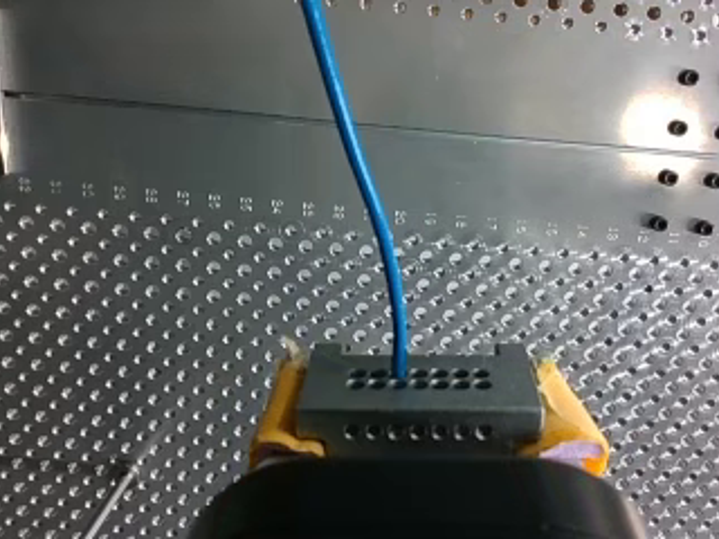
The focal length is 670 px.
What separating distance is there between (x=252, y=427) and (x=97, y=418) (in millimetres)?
111

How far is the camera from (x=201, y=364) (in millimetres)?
479

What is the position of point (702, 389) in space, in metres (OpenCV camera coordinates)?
(0.242, 0.085, 0.463)

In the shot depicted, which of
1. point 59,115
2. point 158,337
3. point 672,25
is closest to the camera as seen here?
point 672,25

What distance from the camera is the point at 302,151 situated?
1.414ft

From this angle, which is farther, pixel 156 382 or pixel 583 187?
pixel 156 382

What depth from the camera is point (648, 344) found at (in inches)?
17.82

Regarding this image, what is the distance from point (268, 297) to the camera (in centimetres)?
46.0

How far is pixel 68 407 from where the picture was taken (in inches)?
19.33

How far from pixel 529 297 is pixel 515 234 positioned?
0.147ft

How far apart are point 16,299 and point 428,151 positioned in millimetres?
291

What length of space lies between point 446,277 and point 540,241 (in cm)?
6.6

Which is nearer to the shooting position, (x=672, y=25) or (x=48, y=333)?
(x=672, y=25)

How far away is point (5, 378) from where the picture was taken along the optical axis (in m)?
0.49

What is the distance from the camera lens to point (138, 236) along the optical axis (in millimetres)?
453

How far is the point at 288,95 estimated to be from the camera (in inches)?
16.62

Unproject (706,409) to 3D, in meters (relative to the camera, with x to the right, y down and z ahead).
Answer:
(0.246, 0.100, 0.464)

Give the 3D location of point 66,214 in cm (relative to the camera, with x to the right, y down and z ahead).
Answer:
(-18.8, -3.5, 45.2)

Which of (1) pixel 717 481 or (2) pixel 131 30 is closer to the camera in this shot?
(2) pixel 131 30

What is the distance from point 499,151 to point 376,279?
115 millimetres

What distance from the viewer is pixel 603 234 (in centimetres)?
43.4

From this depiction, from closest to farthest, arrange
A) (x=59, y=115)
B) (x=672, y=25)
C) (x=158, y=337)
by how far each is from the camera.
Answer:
(x=672, y=25) < (x=59, y=115) < (x=158, y=337)

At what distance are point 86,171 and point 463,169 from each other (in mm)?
238
